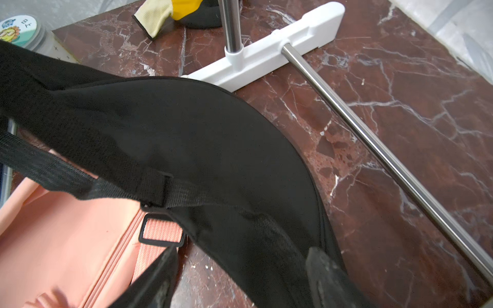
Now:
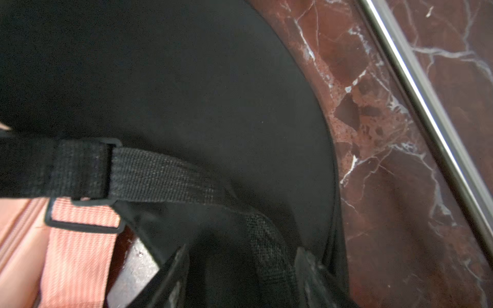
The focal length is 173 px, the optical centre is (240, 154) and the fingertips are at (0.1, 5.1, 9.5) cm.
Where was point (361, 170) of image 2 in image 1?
[343, 184]
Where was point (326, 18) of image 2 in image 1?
[299, 94]
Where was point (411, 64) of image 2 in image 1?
[351, 114]
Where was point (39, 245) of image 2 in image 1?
[133, 258]
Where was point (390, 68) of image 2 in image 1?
[341, 118]
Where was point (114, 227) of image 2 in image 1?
[178, 242]
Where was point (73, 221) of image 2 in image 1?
[154, 239]
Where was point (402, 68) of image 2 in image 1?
[347, 117]
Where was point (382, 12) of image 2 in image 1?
[326, 89]
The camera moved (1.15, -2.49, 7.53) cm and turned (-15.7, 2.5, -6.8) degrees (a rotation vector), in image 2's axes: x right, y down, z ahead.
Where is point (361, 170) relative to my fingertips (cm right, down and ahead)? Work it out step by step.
In image 1: (343, 184)
Lens distortion: small
With the camera's turn undone = (343, 184) rotated by (15.7, -2.5, 6.8) degrees = (330, 147)
Shift in x = 330 − 361 = -31 px
Pixels from centre = 330 − 240 = 90 px
Depth = (focal length × move right − pixels from centre × move ahead) ÷ shift = (173 × 1.15 − 90 × 7.53) ÷ (-31) = (198.95 − 677.7) ÷ (-31) = -478.75 ÷ (-31) = 15.4 cm
Right of the camera = (x − centre x) × depth ÷ focal length = (361 − 240) × 15.4 ÷ 173 = 10.8 cm
Down from the camera = (y − centre y) × depth ÷ focal length = (170 − 154) × 15.4 ÷ 173 = 1.4 cm
Offset = (right, down, depth) − fingertips = (10.8, 1.4, 15.4) − (0.1, 5.1, 9.5) = (10.7, -3.7, 5.9) cm
Would closing now pinch that exact spot? no
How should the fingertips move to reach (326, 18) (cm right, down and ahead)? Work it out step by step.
In image 1: (299, 94)
Lens distortion: small, but non-square pixels can throw off triangulation
Estimated depth ≈ 16.9 cm
Right of the camera ≈ 8.5 cm
Down from the camera ≈ -12.5 cm
Offset = (right, down, depth) − fingertips = (8.5, -12.5, 16.9) − (0.1, 5.1, 9.5) = (8.4, -17.6, 7.4) cm
Would closing now pinch that exact spot? no
